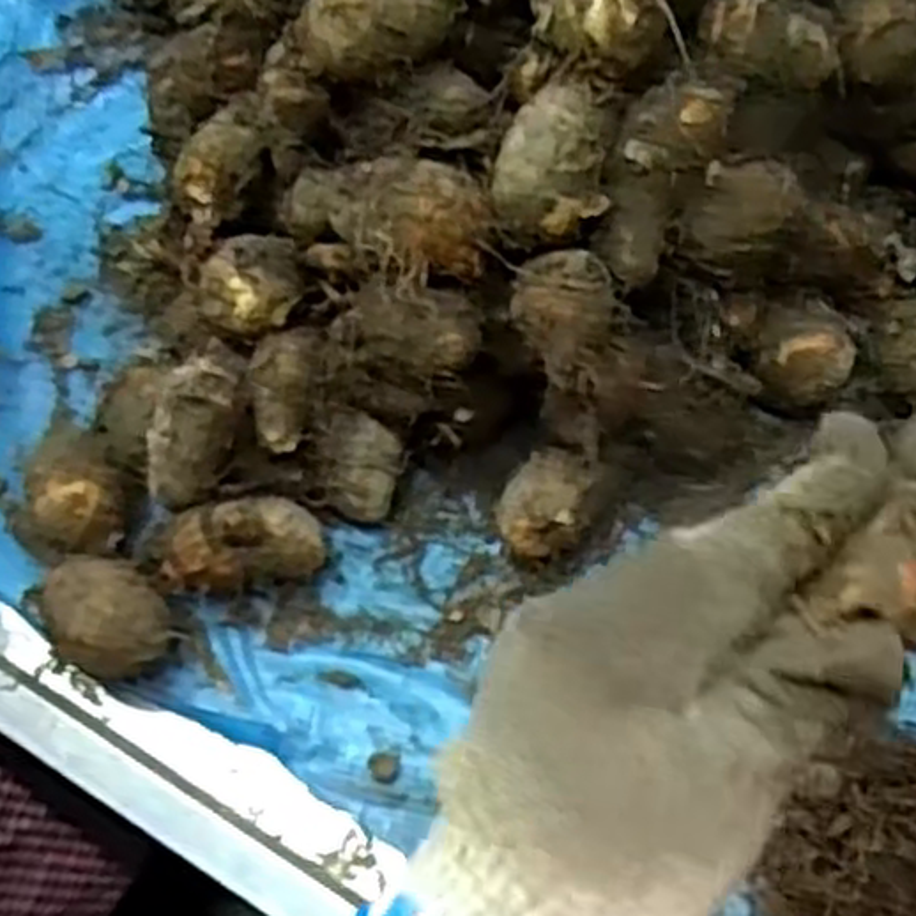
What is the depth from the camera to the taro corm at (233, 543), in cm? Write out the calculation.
Edges: (159, 559), (323, 531)
Physical span across the line of sight ≈ 7.0 cm
Span in pixels = √((323 - 159)² + (559 - 531)²) = 166 px
Focal length ≈ 1240 px
Depth = focal length × physical span / span in pixels = 1240 × 7.0 / 166 = 52.3 cm
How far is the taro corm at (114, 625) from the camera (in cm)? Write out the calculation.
Edges: (41, 618), (172, 618)
Physical span across the line of sight ≈ 5.4 cm
Span in pixels = 172 - 41 = 131 px
Depth = focal length × physical span / span in pixels = 1240 × 5.4 / 131 = 51.1 cm
